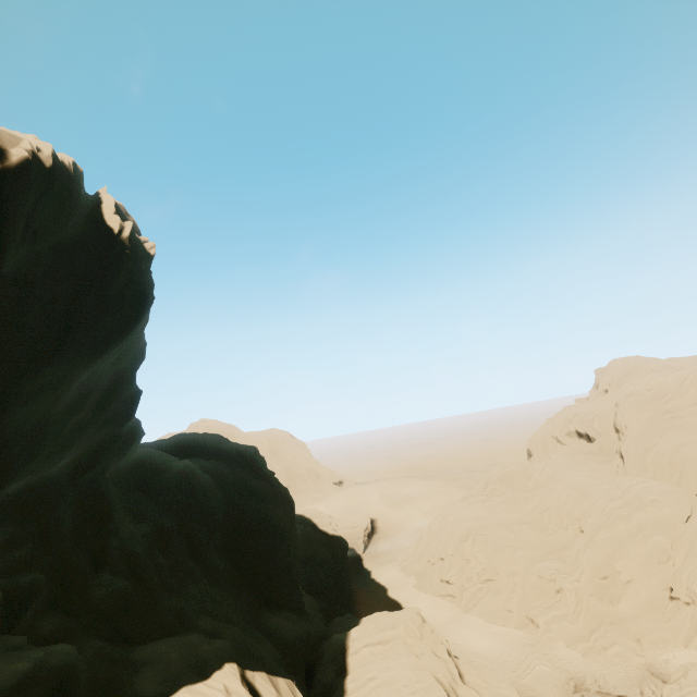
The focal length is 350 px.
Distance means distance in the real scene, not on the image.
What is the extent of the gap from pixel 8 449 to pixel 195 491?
16713mm

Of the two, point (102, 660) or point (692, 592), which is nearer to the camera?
point (102, 660)

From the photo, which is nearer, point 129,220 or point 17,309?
point 17,309

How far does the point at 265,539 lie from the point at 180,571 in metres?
11.6

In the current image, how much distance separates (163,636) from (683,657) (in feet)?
148

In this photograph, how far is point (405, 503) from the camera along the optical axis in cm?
7956

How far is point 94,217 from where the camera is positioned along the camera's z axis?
17422 millimetres

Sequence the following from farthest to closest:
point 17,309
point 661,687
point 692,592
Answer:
point 692,592, point 661,687, point 17,309

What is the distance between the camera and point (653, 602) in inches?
1396

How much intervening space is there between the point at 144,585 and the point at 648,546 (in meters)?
46.9

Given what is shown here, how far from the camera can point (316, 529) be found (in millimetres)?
52375

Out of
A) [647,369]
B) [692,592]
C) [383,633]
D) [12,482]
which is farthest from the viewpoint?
[647,369]

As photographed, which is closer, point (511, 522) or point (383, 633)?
point (383, 633)

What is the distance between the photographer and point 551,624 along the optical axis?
38.0 m

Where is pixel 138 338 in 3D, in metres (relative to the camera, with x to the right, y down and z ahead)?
(-13.00, -0.64, 21.61)

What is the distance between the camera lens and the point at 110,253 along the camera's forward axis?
16.5 meters

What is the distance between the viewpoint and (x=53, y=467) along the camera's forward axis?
1872 centimetres

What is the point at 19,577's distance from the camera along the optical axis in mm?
13938

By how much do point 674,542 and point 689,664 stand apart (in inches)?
821

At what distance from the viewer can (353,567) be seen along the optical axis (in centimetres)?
5966

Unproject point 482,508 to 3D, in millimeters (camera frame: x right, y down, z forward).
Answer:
(19188, 22762, 49719)

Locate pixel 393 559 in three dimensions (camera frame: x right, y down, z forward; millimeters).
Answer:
(7530, 35110, 58062)

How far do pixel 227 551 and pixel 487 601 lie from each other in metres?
32.9
